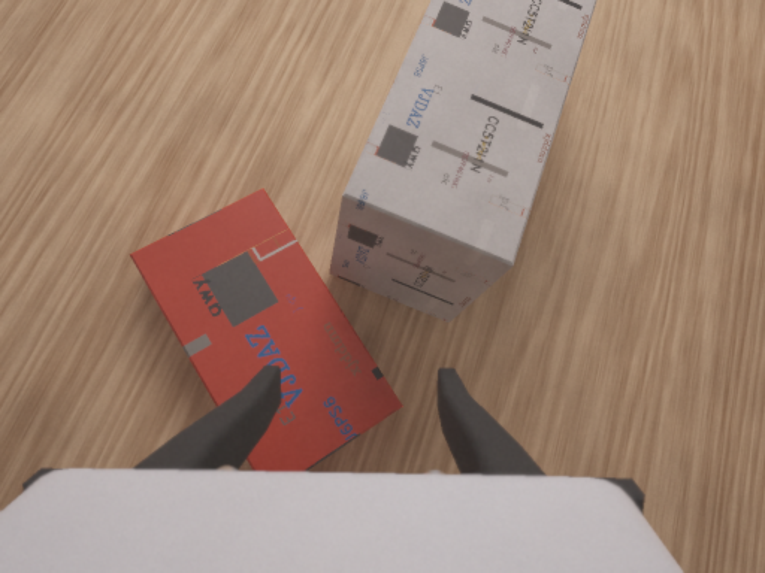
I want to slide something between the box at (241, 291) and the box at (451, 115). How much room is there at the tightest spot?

Roughly 0.007 m.

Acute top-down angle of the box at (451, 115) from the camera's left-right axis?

Roughly 69°.

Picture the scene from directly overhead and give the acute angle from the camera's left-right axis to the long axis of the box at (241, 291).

Roughly 57°.

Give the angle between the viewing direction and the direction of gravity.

Roughly 19°.

